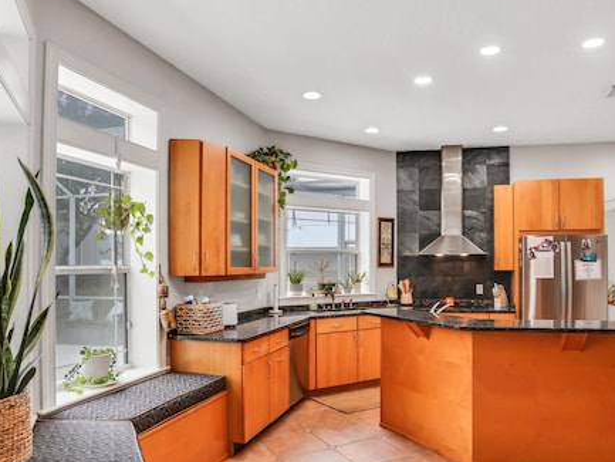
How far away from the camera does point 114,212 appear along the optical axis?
3030 millimetres

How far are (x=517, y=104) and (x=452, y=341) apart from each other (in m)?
2.43

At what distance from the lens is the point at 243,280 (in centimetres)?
452

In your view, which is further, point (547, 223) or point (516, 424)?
point (547, 223)

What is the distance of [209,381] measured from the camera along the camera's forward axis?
3136 mm

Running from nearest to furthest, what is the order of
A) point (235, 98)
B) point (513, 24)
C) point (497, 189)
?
1. point (513, 24)
2. point (235, 98)
3. point (497, 189)

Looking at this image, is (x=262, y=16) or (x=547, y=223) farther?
(x=547, y=223)

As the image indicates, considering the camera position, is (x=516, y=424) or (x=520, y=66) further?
(x=520, y=66)

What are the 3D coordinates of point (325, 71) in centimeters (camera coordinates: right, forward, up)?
(16, 367, 122)

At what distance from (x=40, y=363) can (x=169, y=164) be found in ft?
5.40

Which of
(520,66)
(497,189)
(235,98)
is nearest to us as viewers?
(520,66)

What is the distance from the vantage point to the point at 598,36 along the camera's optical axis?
2.90m

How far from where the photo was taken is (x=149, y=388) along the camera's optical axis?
2941 millimetres

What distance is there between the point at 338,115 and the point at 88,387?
10.5ft

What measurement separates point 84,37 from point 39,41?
0.34 m

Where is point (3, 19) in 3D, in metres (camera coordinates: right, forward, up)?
(-1.32, 2.27, 0.92)

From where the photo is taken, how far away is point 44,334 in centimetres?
246

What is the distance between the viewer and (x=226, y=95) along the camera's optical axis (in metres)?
4.24

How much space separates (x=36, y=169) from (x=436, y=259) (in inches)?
178

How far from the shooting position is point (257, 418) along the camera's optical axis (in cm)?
348

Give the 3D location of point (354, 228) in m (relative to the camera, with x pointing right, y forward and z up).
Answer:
(0.61, 5.87, 0.03)

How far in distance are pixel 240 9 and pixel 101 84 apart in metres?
0.95

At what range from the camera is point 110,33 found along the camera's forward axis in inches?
121
